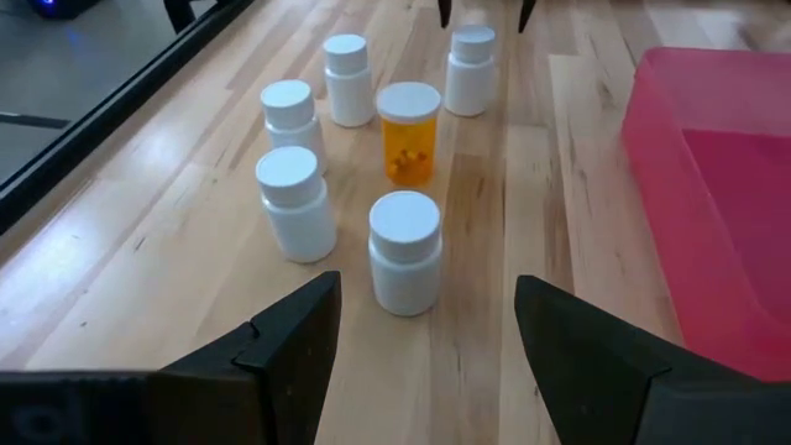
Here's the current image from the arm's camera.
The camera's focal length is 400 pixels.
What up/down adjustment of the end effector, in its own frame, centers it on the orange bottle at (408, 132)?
up: 0.9 in
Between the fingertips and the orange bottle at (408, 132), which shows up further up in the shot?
the orange bottle at (408, 132)
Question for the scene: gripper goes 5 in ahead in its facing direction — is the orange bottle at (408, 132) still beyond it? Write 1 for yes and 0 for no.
1
